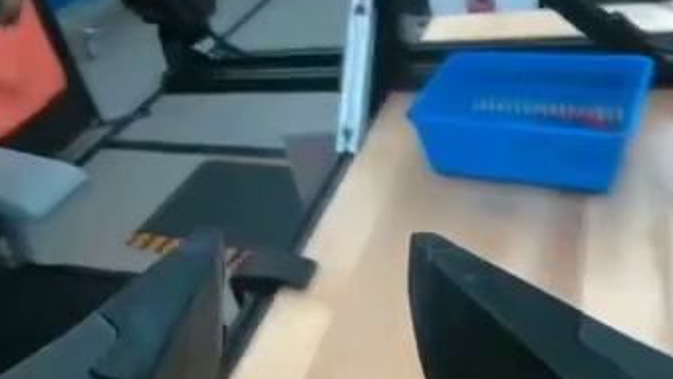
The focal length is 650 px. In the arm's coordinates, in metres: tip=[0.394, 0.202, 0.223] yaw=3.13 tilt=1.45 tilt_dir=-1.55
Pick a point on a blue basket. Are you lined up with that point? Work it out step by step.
Blue basket: pixel (542, 131)
Where the gripper would land if it went straight down: below the image
Gap right in the image ≈ 0.139 m
Gap up in the image ≈ 0.299 m
Image right, in the arm's axes = (cos(yaw), sin(yaw)) = (cos(3.13), sin(3.13)) = (-1.000, 0.012)
Image up, in the arm's axes = (-sin(yaw), cos(yaw)) = (-0.012, -1.000)
Move = gap right · image right + gap up · image up = 0.139 · (-1.000, 0.012) + 0.299 · (-0.012, -1.000) = (-0.143, -0.297) m
New position = tip + move = (0.394, 0.202) + (-0.143, -0.297) = (0.251, -0.095) m
Length of the move = √((-0.143)² + (-0.297)²) = 0.330 m
Lined up (within 0.02 m)? 0.330 ≥ 0.02, so no
